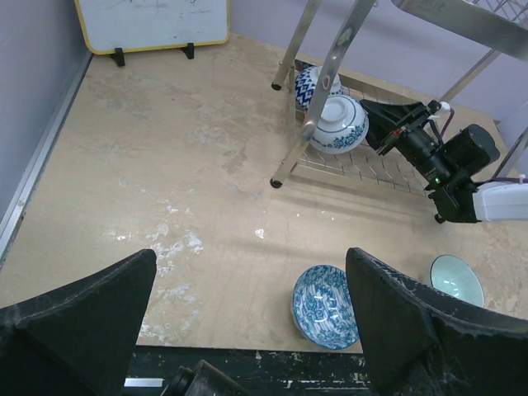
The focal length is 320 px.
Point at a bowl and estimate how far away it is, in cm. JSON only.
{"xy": [322, 304], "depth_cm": 50.4}
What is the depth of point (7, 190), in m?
0.439
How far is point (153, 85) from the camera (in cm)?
61.5
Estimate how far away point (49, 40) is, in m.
0.503
